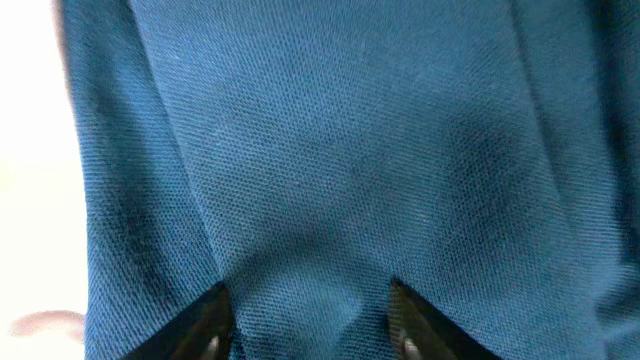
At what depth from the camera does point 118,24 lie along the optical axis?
0.294ft

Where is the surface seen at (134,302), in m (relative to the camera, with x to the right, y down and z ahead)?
(-0.048, 0.033, 0.085)

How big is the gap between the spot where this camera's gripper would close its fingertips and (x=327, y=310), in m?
0.005

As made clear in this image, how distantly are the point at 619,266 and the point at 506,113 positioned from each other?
0.201 ft

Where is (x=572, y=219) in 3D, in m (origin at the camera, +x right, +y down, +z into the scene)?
(0.078, 0.012, 0.098)

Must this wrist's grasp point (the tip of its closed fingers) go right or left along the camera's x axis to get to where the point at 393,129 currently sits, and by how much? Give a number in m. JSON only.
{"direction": "right", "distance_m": 0.023}

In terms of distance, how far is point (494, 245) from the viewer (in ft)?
0.311

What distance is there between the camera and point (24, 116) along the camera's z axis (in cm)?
8.6

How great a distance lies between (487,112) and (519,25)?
0.028m

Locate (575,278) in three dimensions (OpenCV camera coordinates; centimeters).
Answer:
(7.8, 3.0, 9.7)

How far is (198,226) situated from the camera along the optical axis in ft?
0.309

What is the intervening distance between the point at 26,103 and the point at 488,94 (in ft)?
0.421

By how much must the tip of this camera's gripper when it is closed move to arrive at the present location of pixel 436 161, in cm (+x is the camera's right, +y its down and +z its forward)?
(3.6, -4.0, 0.2)

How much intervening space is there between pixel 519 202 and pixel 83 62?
128mm

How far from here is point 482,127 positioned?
0.312ft

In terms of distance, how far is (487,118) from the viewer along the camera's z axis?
0.095 metres

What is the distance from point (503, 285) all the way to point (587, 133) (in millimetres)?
54

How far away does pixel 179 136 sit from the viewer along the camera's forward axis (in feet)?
0.298

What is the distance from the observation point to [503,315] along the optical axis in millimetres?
96

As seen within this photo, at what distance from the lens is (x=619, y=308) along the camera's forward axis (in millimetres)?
104
